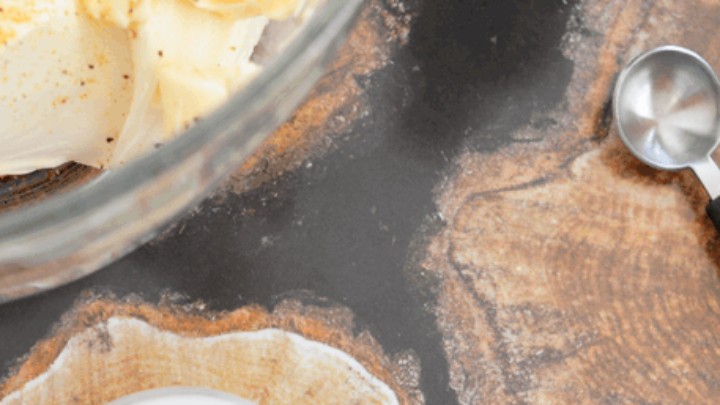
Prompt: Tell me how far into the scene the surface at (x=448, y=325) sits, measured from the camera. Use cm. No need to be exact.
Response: Approx. 28 cm.

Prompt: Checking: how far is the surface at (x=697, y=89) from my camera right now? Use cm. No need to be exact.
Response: Approx. 28 cm.

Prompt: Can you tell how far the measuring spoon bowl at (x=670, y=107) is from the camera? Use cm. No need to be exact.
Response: Approx. 28 cm.

